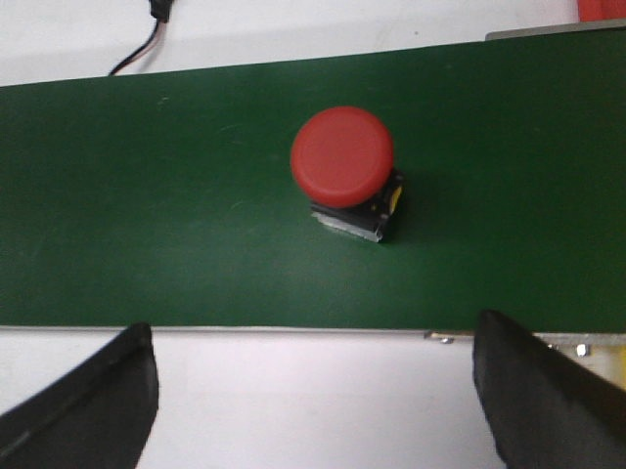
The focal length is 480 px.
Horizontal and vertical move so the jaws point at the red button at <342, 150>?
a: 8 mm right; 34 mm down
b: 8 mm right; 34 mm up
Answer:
b
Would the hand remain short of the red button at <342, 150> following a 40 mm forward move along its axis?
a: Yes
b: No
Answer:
a
